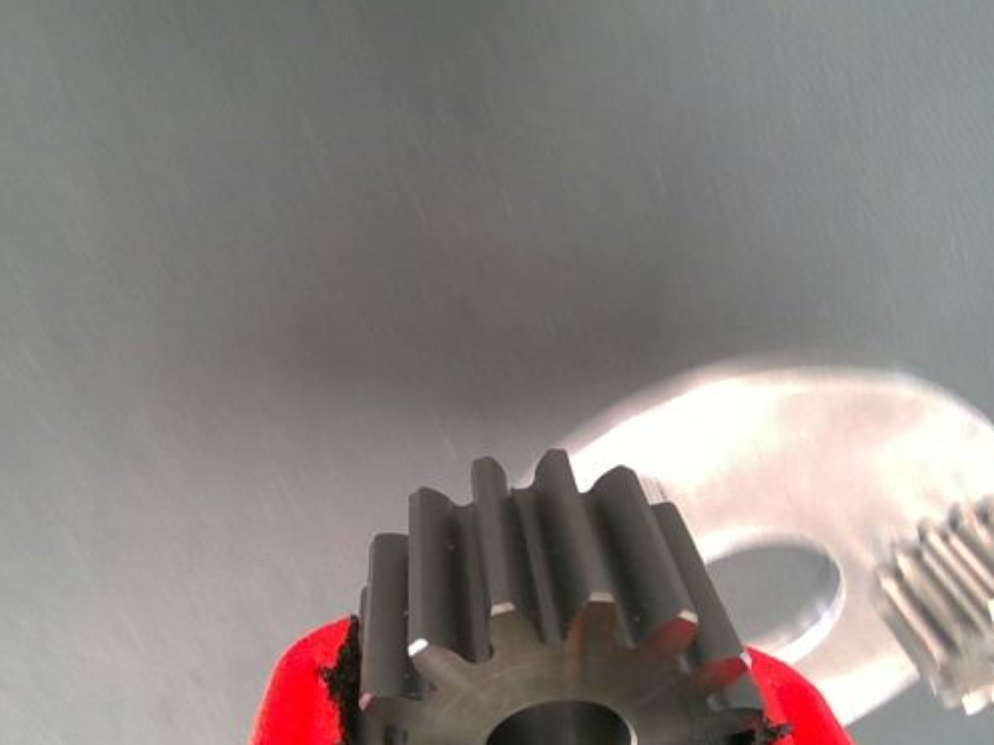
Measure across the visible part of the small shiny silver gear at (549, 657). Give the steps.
True span: about 3.7 cm
Edges: (363, 657), (748, 657)
Apparent span = 748 - 363 = 385 px
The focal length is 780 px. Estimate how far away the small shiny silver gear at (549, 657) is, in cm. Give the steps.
Depth = focal length * true span / apparent span = 780 * 3.7 / 385 = 7.5 cm
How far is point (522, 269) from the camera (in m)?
0.14
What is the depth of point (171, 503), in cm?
15.8
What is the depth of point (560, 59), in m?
0.12
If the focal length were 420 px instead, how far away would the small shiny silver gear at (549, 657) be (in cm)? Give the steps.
Depth = focal length * true span / apparent span = 420 * 3.7 / 385 = 4.0 cm
